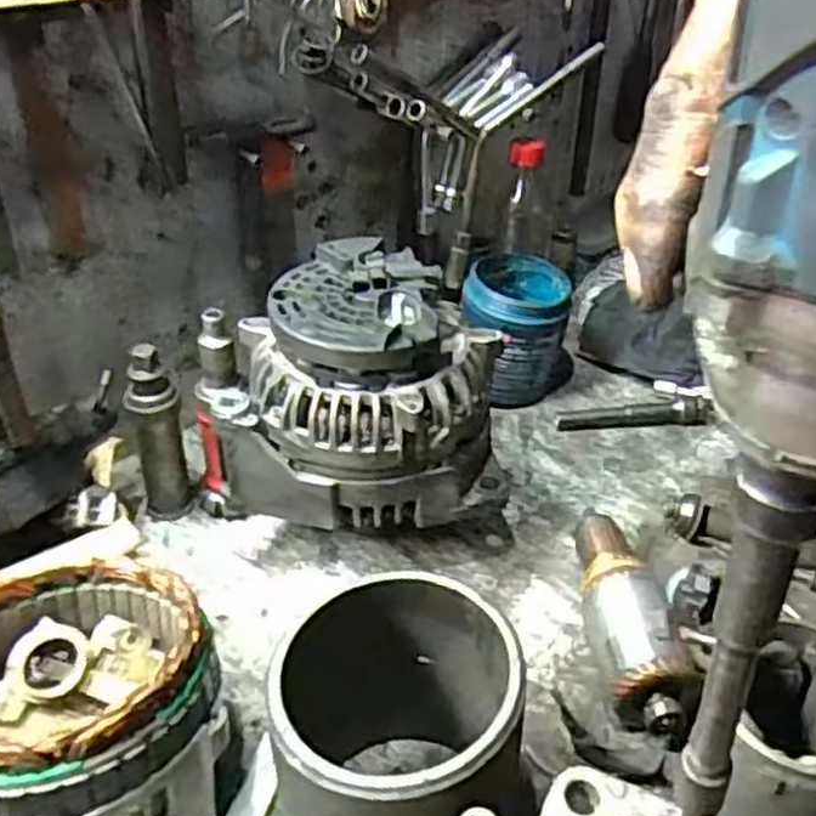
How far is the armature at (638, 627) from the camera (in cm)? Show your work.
Edges: (583, 515), (683, 740)
True size ≈ 15.2 cm
Apparent size = √((683 − 583)² + (740 − 515)²) = 246 px
Focal length ≈ 880 px
Depth = focal length × true size / apparent size = 880 × 15.2 / 246 = 54.4 cm
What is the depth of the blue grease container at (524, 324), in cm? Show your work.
Edges: (515, 251), (515, 409)
True size ≈ 13.7 cm
Apparent size = 409 − 251 = 158 px
Depth = focal length × true size / apparent size = 880 × 13.7 / 158 = 76.3 cm
